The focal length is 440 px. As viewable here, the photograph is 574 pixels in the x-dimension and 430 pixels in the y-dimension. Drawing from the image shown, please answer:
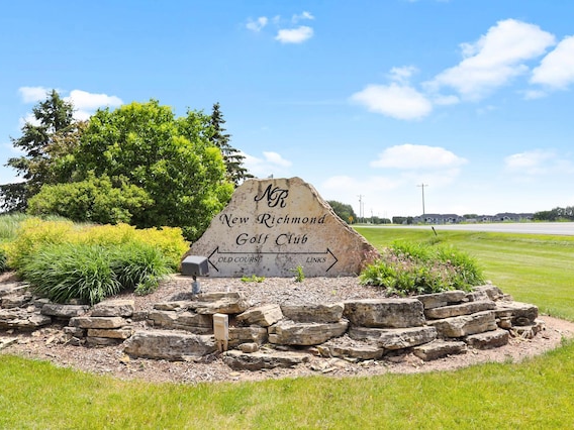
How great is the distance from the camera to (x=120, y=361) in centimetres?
614

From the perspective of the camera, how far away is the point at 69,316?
706 centimetres

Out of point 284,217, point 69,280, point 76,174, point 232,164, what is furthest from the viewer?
point 232,164

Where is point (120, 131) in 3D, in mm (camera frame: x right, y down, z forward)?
(-7157, -3587, 18728)

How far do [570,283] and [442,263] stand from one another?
6819 mm

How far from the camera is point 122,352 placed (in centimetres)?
637

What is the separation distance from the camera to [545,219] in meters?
61.3

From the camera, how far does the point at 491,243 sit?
2684 centimetres

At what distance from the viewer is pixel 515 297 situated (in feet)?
34.6

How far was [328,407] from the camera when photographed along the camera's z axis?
4715mm

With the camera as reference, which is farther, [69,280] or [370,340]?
[69,280]

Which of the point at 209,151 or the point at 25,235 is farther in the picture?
the point at 209,151

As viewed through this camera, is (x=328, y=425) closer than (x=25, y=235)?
Yes

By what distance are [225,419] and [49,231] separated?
672 cm

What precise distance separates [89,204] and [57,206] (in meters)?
1.10

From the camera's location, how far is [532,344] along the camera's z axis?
277 inches

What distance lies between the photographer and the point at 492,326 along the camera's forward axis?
712 cm

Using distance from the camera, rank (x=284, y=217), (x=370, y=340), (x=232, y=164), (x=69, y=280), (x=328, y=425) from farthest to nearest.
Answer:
1. (x=232, y=164)
2. (x=284, y=217)
3. (x=69, y=280)
4. (x=370, y=340)
5. (x=328, y=425)

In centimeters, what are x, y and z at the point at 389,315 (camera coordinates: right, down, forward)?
(149, 146, 643)

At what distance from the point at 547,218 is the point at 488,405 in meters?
65.9

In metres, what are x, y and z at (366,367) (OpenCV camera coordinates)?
(1.05, 2.03, 5.86)

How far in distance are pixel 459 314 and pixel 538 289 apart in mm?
6175

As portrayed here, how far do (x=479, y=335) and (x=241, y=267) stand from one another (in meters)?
4.36
